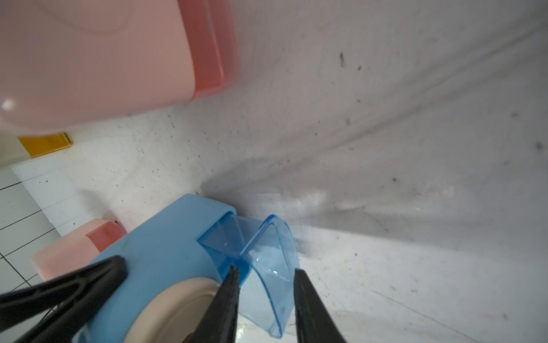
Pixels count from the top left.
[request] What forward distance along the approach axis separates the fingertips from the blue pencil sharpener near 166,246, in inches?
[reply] 0.4
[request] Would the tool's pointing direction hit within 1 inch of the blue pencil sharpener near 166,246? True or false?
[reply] false
